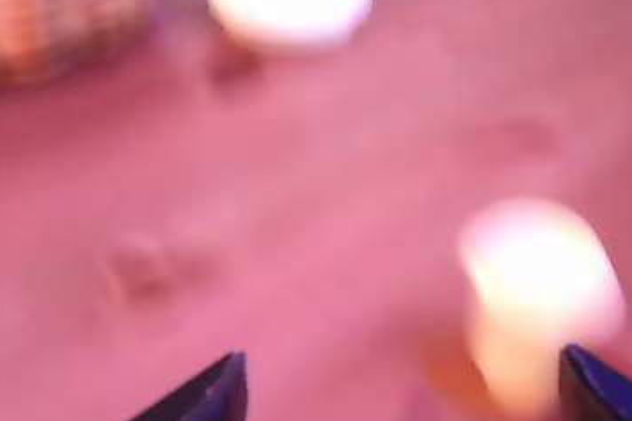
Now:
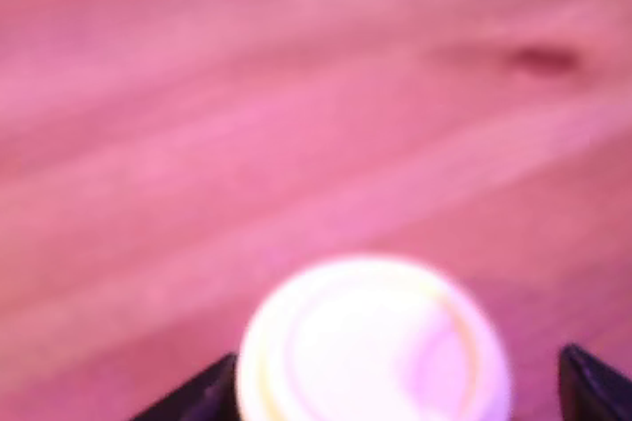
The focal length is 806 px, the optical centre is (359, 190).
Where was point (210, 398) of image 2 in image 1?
on the gripper
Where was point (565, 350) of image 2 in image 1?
on the gripper
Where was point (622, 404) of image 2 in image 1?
on the gripper
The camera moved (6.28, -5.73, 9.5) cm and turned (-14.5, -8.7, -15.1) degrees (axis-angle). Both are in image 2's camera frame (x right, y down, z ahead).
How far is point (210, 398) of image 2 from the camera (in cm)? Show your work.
Same point in image 1: it moves with the camera, so can't triangulate
Estimated depth ≈ 11.4 cm
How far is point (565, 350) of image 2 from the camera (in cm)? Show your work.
Same point in image 1: it moves with the camera, so can't triangulate
Estimated depth ≈ 12.7 cm
